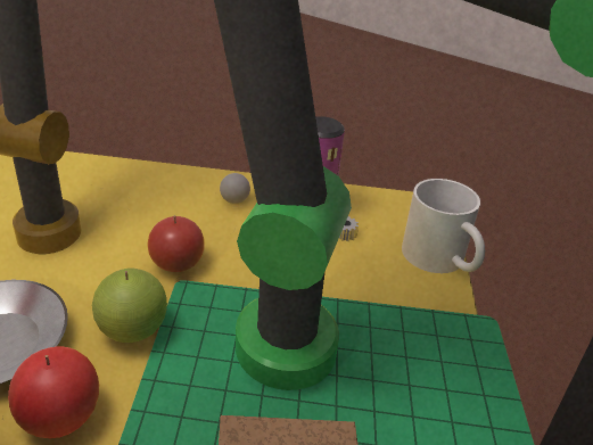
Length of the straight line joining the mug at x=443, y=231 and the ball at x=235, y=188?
27.0 centimeters

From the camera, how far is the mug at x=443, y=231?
69.2 centimeters

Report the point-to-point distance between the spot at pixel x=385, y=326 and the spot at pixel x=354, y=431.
16.9 centimeters

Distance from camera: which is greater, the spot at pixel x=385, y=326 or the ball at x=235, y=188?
The ball at x=235, y=188

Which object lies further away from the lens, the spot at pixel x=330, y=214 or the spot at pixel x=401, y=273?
The spot at pixel x=401, y=273

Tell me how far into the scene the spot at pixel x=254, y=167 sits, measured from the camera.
46.5 centimeters

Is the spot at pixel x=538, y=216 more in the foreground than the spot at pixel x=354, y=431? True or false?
False

